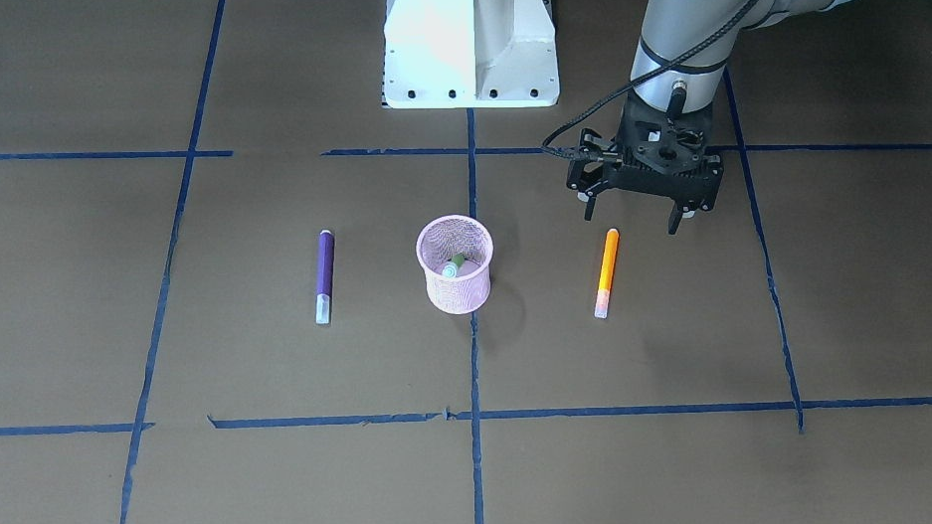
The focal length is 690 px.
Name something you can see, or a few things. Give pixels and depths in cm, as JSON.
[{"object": "orange highlighter pen", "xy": [611, 248], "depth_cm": 93.1}, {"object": "purple highlighter pen", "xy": [325, 272], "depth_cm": 89.4}, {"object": "pink mesh pen holder", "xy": [456, 251], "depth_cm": 90.1}]
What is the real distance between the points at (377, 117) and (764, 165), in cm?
57.6
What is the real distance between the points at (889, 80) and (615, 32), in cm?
44.0
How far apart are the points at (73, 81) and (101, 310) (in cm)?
39.5
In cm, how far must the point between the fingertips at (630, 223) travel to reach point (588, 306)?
17.6
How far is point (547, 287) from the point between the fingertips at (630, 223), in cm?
19.2
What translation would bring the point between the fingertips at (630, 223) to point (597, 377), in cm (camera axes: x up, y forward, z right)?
-17.5, 11.6, -2.3
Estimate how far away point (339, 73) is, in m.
1.05
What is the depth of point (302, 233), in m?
0.92
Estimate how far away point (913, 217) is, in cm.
98.6
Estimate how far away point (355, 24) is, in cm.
108.6
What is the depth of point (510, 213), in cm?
95.7
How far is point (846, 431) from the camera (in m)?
0.85
